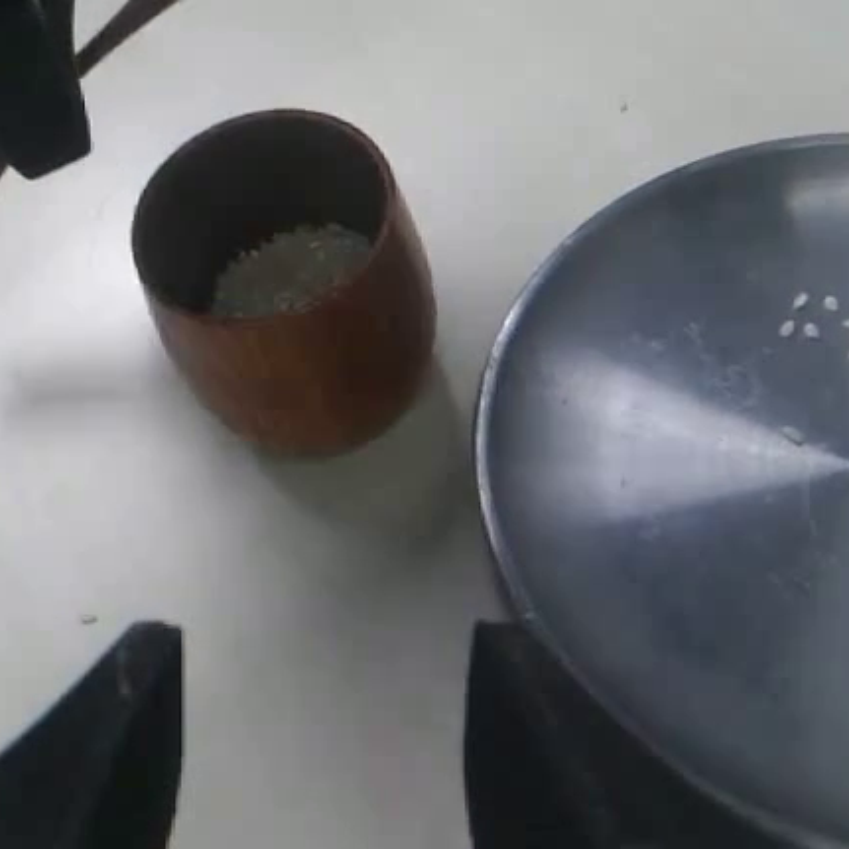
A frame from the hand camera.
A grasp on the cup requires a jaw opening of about 7 centimetres.
